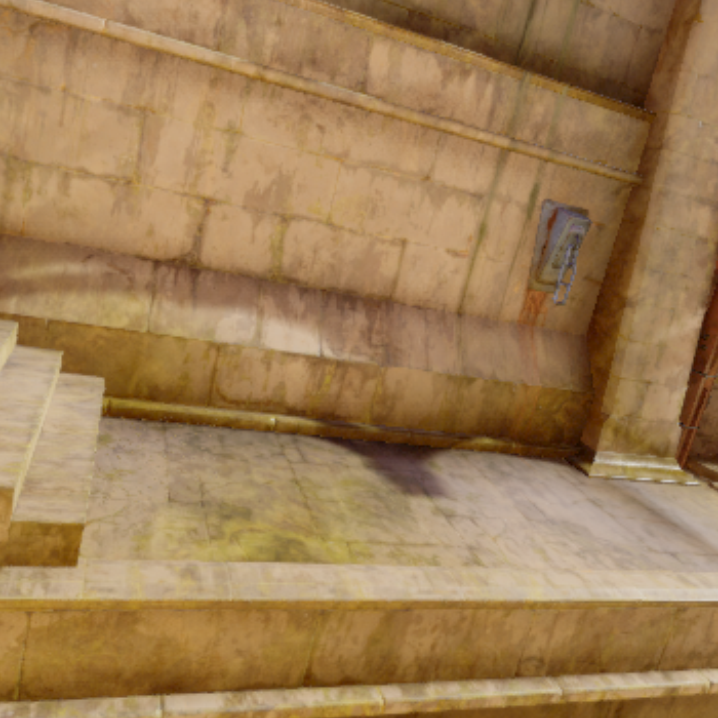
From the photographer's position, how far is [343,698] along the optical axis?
419 centimetres

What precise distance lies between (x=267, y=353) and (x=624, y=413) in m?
3.94

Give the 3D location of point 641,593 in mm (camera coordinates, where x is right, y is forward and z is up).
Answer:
(2018, 4872, -1652)

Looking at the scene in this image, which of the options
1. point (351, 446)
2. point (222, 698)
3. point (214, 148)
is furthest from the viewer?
point (351, 446)

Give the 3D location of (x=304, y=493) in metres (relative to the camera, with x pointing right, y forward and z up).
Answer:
(-0.42, 5.15, -1.00)

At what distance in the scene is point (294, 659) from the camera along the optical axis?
13.4ft

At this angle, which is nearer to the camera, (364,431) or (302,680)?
(302,680)

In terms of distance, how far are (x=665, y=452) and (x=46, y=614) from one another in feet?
21.2

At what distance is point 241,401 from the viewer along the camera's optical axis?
6028mm

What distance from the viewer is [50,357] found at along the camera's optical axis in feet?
17.0

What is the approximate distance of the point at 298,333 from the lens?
6108 mm

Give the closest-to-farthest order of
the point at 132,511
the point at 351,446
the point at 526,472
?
the point at 132,511, the point at 351,446, the point at 526,472

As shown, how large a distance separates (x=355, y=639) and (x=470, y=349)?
11.2 ft

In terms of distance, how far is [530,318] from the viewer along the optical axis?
7.20 metres

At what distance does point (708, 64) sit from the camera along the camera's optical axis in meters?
6.59

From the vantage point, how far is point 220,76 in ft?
17.8

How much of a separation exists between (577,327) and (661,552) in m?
2.66

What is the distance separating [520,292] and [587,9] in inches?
117

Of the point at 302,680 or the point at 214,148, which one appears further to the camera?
the point at 214,148

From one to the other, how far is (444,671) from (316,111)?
4.57 m

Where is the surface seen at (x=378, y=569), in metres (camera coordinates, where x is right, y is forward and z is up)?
(0.12, 4.35, -1.32)

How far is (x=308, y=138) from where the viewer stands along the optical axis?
230 inches
